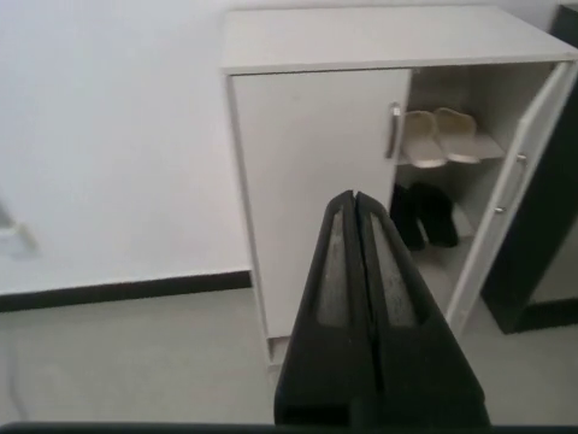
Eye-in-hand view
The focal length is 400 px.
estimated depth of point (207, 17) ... 29.4 in
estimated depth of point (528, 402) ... 38.0 in
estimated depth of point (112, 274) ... 45.6 in
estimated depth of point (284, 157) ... 23.8 in
